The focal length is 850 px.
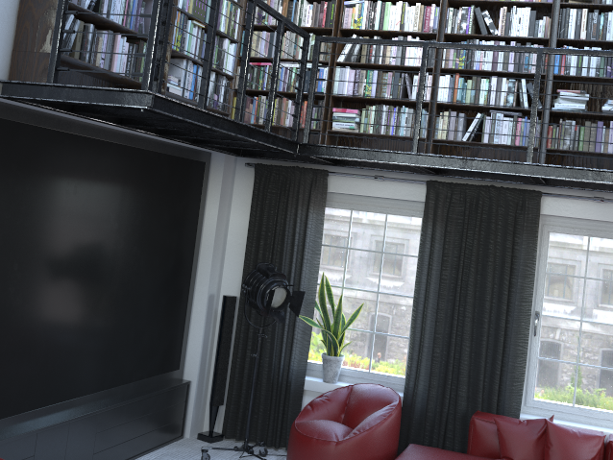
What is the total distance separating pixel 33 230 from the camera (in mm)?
5336

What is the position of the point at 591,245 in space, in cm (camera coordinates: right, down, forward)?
(229, 13, 675)

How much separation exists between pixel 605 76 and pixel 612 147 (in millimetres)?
555

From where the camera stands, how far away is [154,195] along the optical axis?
662cm

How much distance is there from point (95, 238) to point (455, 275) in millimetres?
2823

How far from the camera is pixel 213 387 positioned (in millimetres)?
7425

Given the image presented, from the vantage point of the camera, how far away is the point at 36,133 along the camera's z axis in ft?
17.2

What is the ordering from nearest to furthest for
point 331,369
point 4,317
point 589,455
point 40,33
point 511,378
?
1. point 40,33
2. point 4,317
3. point 589,455
4. point 511,378
5. point 331,369

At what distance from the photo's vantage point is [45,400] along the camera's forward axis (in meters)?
5.70

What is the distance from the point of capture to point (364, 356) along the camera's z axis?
24.2 ft

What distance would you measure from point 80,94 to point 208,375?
147 inches

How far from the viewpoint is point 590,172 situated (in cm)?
574

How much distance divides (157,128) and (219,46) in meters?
1.16

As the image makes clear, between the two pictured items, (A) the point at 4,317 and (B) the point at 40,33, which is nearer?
(B) the point at 40,33

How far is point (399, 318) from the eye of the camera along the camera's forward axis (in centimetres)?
727

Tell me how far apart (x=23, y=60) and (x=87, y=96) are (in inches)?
20.3

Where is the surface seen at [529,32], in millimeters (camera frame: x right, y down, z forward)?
(1764, -1560, 6534)

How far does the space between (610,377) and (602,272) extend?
823mm

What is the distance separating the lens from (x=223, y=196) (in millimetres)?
7486

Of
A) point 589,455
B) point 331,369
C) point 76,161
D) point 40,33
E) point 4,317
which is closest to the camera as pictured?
point 40,33

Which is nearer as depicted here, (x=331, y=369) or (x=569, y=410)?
(x=569, y=410)

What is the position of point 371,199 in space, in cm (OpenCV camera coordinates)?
(56, -27, 736)

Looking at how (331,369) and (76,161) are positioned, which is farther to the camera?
(331,369)
